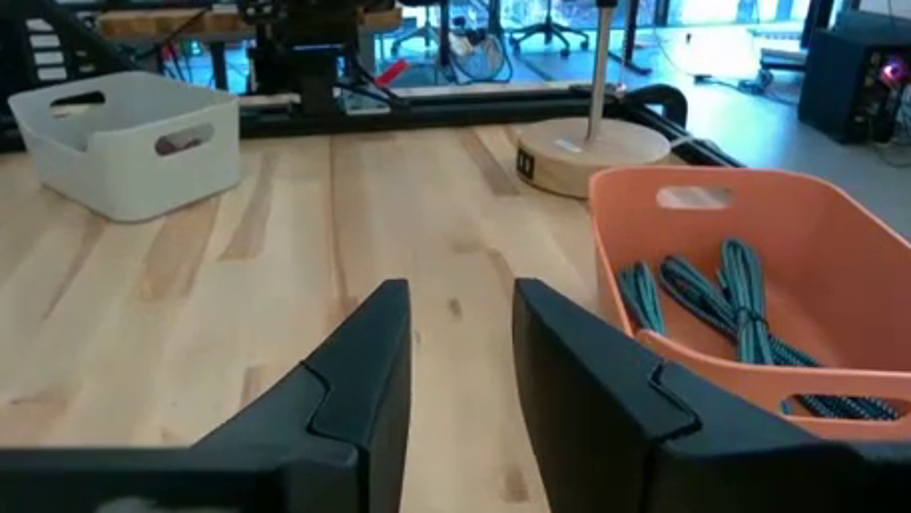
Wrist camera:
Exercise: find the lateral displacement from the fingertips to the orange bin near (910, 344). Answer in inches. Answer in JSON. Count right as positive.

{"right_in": 8.8}

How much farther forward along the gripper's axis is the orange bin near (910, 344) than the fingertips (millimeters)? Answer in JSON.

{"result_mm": 164}

